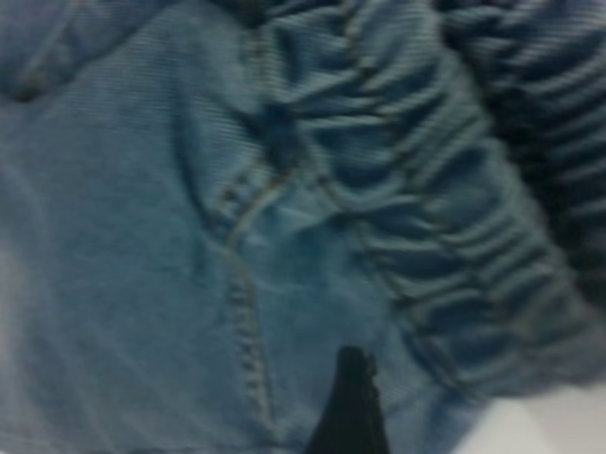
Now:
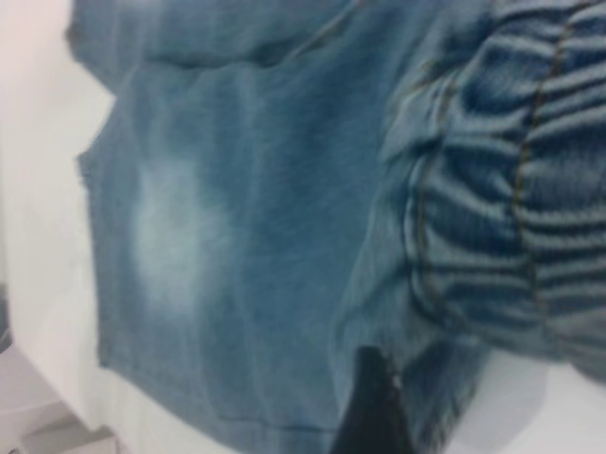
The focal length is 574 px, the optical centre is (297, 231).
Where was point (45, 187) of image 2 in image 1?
out of view
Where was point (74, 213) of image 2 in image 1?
out of view
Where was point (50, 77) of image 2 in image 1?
out of view
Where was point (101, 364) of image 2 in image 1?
out of view
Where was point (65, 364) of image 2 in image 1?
out of view
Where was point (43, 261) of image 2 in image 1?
out of view
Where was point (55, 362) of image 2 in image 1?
out of view
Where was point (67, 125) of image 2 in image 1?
out of view
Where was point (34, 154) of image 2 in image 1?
out of view
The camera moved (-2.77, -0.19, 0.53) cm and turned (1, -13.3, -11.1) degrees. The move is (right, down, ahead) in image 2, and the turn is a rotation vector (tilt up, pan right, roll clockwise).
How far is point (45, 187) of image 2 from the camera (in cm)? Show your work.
Same point in image 1: out of view, so can't triangulate
Estimated depth ≈ 63.4 cm
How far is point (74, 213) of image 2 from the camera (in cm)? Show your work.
Same point in image 1: out of view, so can't triangulate
Estimated depth ≈ 55.1 cm
